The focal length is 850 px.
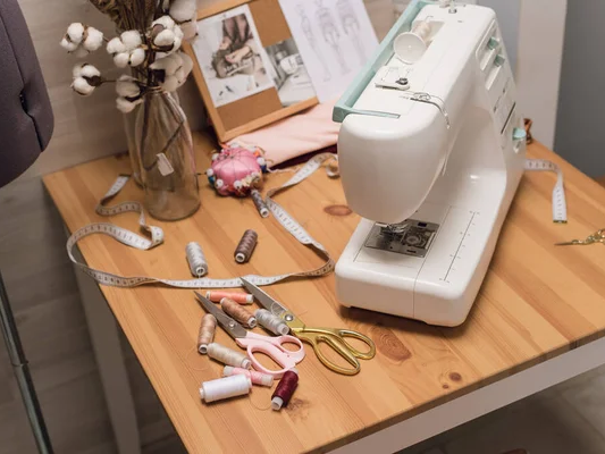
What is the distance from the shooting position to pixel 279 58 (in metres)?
1.56

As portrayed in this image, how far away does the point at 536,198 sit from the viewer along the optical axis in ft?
4.56

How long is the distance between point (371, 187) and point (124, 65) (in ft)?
1.42

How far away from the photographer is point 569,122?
2.33 metres

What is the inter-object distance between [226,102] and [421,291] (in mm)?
595

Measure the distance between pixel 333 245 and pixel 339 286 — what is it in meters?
0.17

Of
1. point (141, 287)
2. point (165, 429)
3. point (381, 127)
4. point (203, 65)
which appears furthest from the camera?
point (165, 429)

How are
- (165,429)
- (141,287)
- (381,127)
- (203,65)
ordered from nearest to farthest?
(381,127) → (141,287) → (203,65) → (165,429)

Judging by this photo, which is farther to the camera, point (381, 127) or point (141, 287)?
point (141, 287)

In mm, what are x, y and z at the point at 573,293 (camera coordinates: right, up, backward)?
(379, -93, -1193)

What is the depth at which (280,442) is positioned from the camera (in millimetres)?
1011

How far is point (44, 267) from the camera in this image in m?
1.61

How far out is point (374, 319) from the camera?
1180mm

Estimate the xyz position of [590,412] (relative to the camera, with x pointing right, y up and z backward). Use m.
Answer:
(0.66, -0.43, -1.97)

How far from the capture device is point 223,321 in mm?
1181

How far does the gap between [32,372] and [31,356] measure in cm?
4

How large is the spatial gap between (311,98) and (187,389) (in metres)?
0.69

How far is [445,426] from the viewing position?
1.11 metres

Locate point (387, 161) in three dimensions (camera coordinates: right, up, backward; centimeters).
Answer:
(10, 8, -103)

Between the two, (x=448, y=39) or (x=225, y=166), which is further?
(x=225, y=166)

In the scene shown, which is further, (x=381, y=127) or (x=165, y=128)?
(x=165, y=128)

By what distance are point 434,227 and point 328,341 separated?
229 mm
